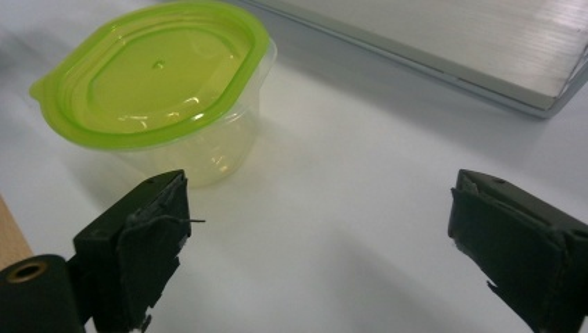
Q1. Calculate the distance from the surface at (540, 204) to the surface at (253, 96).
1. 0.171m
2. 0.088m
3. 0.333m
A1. 1

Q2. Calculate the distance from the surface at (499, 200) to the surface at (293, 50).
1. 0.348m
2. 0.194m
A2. 2

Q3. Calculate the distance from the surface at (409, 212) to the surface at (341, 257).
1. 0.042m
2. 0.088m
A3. 1

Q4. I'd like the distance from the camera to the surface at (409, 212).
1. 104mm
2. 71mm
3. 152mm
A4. 3

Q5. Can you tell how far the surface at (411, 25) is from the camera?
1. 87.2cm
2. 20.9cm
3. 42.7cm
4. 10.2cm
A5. 2

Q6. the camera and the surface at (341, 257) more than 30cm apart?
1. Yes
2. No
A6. 2

